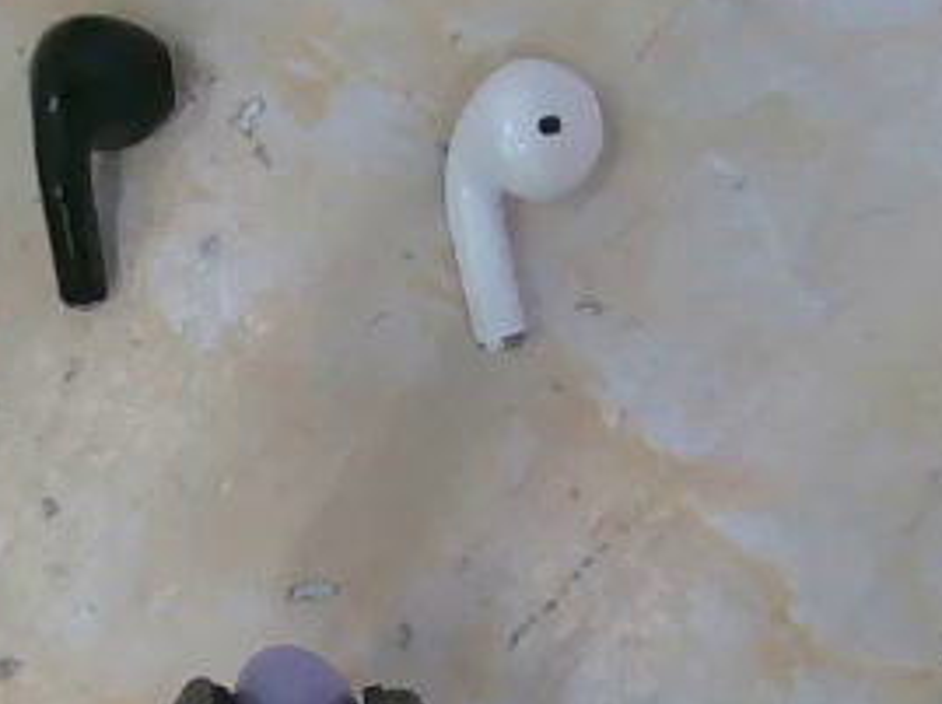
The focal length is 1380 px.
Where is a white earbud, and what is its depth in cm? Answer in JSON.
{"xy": [527, 141], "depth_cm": 15.2}
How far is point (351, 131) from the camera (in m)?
0.162
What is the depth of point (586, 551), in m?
0.173
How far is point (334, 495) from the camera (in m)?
0.172
